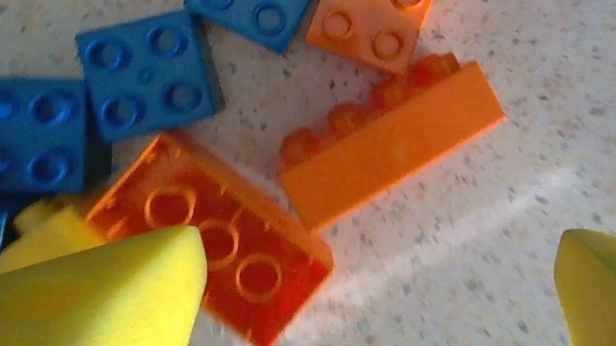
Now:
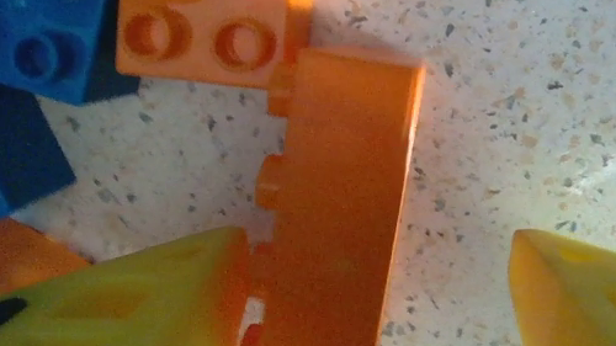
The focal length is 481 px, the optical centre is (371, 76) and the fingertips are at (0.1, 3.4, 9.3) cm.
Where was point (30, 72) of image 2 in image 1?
[255, 26]
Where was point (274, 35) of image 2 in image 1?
[405, 44]
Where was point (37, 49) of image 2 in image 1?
[264, 14]
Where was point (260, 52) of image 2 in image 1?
[394, 52]
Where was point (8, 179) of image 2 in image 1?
[210, 93]
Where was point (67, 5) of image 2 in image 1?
out of view
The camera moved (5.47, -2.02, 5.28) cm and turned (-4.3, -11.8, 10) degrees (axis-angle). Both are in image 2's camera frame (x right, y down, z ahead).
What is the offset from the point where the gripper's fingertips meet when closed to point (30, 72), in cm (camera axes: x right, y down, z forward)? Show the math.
In image 1: (255, 26)
Lens distortion: small
Without the rotation = (255, 26) rotated by (4.3, 11.8, -10) degrees = (345, 3)
Shift in x = 345 - 30 = 315 px
Pixels from centre = 345 - 371 = -26 px
Depth = (focal length * move right - pixels from centre * move ahead) / shift = (481 * 5.47 - (-26) * 5.28) / 315 = (2631.07 - (-137.28)) / 315 = 2768.35 / 315 = 8.8 cm
Right of the camera = (x - centre x) * depth / focal length = (30 - 371) * 8.8 / 481 = -6.2 cm
Down from the camera = (y - centre y) * depth / focal length = (72 - 76) * 8.8 / 481 = -0.1 cm
Offset = (right, down, depth) - fingertips = (-6.2, -0.1, 8.8) - (0.1, 3.4, 9.3) = (-6.3, -3.5, -0.5) cm
Between the fingers? no
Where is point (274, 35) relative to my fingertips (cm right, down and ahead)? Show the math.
In image 1: (405, 44)
Lens distortion: small
Without the rotation = (405, 44) rotated by (4.3, 11.8, -10) degrees = (498, -9)
Shift in x = 498 - 274 = 224 px
Pixels from centre = 498 - 371 = 127 px
Depth = (focal length * move right - pixels from centre * move ahead) / shift = (481 * 5.47 - 127 * 5.28) / 224 = (2631.07 - 670.56) / 224 = 1960.51 / 224 = 8.8 cm
Right of the camera = (x - centre x) * depth / focal length = (274 - 371) * 8.8 / 481 = -1.8 cm
Down from the camera = (y - centre y) * depth / focal length = (35 - 76) * 8.8 / 481 = -0.8 cm
Offset = (right, down, depth) - fingertips = (-1.8, -0.8, 8.8) - (0.1, 3.4, 9.3) = (-1.9, -4.2, -0.5) cm
Between the fingers? no
